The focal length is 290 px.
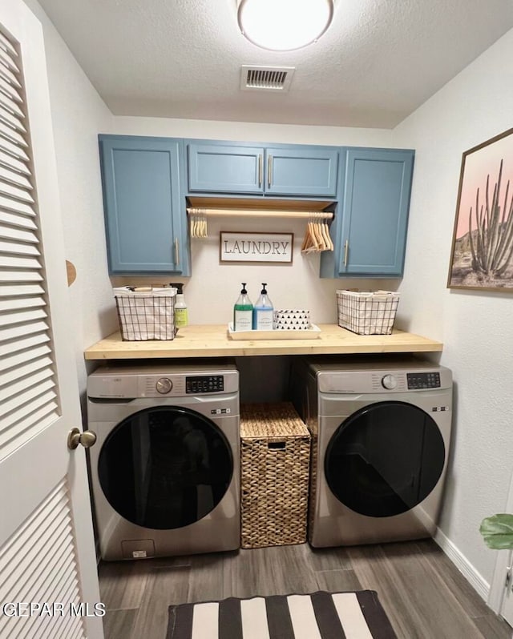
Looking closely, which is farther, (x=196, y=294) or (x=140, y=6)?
(x=196, y=294)

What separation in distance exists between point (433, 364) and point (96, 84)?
2385 millimetres

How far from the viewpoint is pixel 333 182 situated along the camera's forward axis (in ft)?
5.90

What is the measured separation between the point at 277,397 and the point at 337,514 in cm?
89

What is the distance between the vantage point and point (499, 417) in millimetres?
1283

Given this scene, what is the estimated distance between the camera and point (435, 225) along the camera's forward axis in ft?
5.40

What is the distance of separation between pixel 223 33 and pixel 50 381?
150 centimetres

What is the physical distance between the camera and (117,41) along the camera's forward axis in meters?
1.27

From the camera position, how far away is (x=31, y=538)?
0.74m

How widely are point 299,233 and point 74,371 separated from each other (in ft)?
5.56

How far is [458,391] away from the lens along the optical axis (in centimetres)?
152

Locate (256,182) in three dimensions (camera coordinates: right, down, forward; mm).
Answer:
(-2, -838, 1770)

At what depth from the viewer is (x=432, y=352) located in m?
1.69

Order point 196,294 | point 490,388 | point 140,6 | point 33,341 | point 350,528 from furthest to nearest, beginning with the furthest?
point 196,294 > point 350,528 > point 490,388 > point 140,6 > point 33,341

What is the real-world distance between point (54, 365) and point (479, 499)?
1.88 meters

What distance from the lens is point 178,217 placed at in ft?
5.77

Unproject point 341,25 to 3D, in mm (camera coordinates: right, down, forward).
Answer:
(342, -1191, 1174)

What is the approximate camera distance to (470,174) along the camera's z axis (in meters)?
1.40

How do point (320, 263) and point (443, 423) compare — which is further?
point (320, 263)

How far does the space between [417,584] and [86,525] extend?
1.55 metres

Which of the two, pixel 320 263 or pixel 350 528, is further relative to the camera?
pixel 320 263

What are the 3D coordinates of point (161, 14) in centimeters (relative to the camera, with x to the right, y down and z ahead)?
(-37, -120, 114)

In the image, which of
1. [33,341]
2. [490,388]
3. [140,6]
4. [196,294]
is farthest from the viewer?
[196,294]
